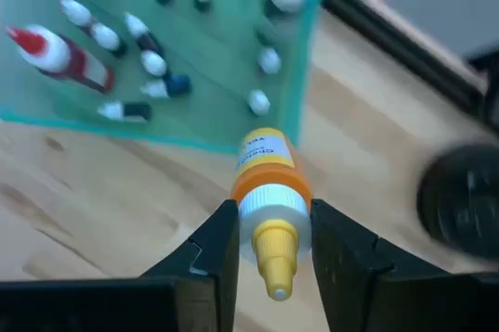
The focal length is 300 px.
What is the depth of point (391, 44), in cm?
30.9
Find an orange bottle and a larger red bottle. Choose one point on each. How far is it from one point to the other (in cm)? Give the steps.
Orange bottle: at (272, 194), depth ≈ 10.0 cm
Larger red bottle: at (63, 61), depth ≈ 22.1 cm
Gap across the image ≈ 16.9 cm
Depth gap = 22.1 − 10.0 = 12.1 cm
Straight-line distance = √(gap across the image² + depth gap²) = √(16.9² + 12.1²) = 20.8 cm
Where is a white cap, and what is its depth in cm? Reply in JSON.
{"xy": [154, 64], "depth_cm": 27.1}
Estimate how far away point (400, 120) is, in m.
0.325
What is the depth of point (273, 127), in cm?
31.9
